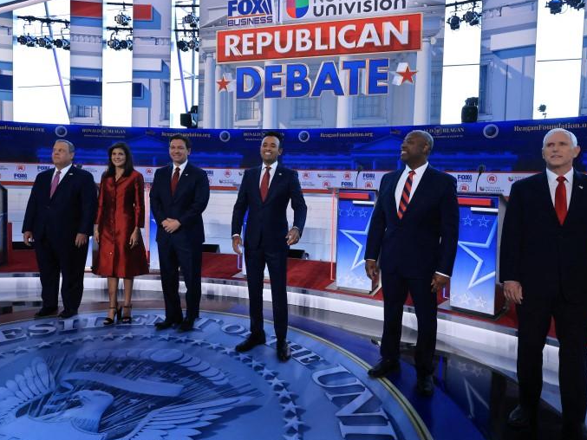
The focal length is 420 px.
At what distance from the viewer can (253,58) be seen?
26.1 ft

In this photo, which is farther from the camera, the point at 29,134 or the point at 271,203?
the point at 29,134

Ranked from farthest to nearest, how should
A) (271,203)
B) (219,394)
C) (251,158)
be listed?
1. (251,158)
2. (271,203)
3. (219,394)

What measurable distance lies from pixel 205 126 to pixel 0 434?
293 inches

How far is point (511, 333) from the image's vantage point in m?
3.08

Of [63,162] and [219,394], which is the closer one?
[219,394]

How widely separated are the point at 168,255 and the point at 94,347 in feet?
2.50

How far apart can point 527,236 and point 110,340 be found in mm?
2697

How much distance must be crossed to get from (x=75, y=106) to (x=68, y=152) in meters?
6.54

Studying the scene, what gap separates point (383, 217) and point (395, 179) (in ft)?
0.77

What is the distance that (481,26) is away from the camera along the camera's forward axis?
7096 mm

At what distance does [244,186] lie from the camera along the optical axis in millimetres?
2781

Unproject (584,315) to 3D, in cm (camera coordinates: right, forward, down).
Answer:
(123, 177, 40)

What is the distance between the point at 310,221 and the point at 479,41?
438 cm

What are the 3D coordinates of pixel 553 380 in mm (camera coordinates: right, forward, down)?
(1565, 2535, 964)

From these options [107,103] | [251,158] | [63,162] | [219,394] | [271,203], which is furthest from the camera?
[107,103]

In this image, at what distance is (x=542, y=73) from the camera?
7.33 metres

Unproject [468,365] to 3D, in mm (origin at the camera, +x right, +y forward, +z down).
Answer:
(1127, 2714, 936)

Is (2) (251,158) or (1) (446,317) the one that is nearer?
(1) (446,317)

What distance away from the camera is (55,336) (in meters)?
3.05

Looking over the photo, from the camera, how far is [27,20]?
35.7 feet

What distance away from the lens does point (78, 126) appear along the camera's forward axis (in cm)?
726

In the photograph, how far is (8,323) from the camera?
3324 millimetres
